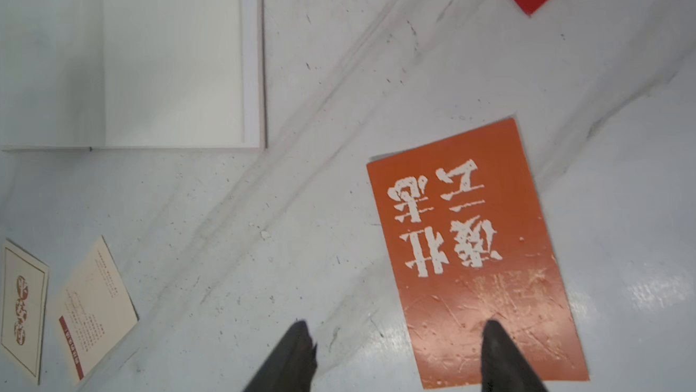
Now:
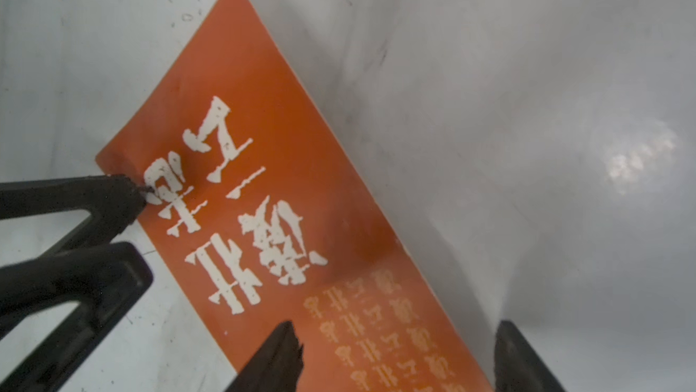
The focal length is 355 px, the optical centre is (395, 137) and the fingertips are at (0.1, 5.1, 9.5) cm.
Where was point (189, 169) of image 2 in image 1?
[430, 188]
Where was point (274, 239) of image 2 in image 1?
[471, 238]
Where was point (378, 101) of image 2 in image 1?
[554, 190]
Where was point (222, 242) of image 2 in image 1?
[432, 232]
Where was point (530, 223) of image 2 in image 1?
[618, 272]
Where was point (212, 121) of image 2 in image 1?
[461, 169]
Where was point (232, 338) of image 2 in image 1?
[410, 291]
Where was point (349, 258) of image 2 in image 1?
[517, 259]
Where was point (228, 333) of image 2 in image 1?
[409, 287]
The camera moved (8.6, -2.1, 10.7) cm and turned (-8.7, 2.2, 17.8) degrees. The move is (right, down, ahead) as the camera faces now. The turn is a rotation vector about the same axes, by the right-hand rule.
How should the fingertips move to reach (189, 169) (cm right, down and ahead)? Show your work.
Match in image 1: (430, 188)
Lens distortion: small
With the camera's turn undone = (430, 188) rotated by (8.7, -2.2, -17.8) degrees = (422, 124)
Shift in x = 422 − 189 = 233 px
Pixels from centre = 422 − 395 = 27 px
Depth = (focal length × move right − pixels from centre × move ahead) / shift = (355 × 8.6 − 27 × 10.7) / 233 = (3053 − 288.9) / 233 = 2764.1 / 233 = 11.9 cm
Right of the camera = (x − centre x) × depth / focal length = (189 − 395) × 11.9 / 355 = -6.9 cm
Down from the camera = (y − centre y) × depth / focal length = (169 − 137) × 11.9 / 355 = 1.1 cm
Offset = (right, down, depth) − fingertips = (-6.9, 1.1, 11.9) − (0.1, 5.1, 9.5) = (-7.0, -4.0, 2.4) cm
Between the fingers? no
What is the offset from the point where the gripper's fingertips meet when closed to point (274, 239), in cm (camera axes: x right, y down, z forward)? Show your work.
Match in image 1: (471, 238)
Lens distortion: small
With the camera's turn undone = (471, 238) rotated by (8.7, -2.2, -17.8) degrees = (473, 157)
Shift in x = 473 − 274 = 199 px
Pixels from centre = 473 − 395 = 78 px
Depth = (focal length × move right − pixels from centre × move ahead) / shift = (355 × 8.6 − 78 × 10.7) / 199 = (3053 − 834.6) / 199 = 2218.4 / 199 = 11.1 cm
Right of the camera ≈ -3.8 cm
Down from the camera ≈ 3.0 cm
Offset = (right, down, depth) − fingertips = (-3.8, 3.0, 11.1) − (0.1, 5.1, 9.5) = (-3.9, -2.1, 1.6) cm
Between the fingers? no
